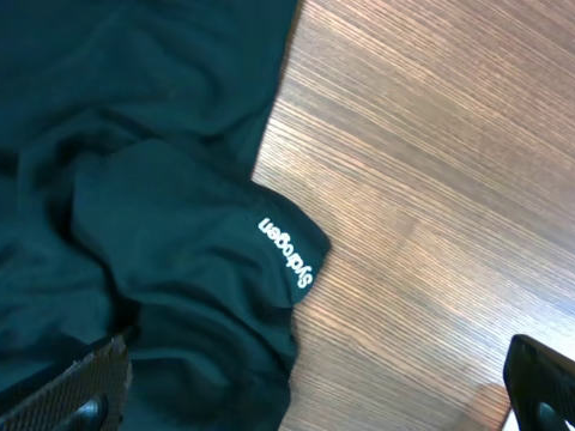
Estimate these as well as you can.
**What's the camera depth reading for the black garment at [106, 95]? Answer in a sentence.**
The black garment at [106, 95] appears at a camera distance of 22.9 centimeters.

**to point at the black garment at [106, 95] how must the gripper move in left right and up down
Answer in a sentence.**
The alignment correction needed for the black garment at [106, 95] in the gripper's own frame is 12.7 centimeters left and 3.6 centimeters up.

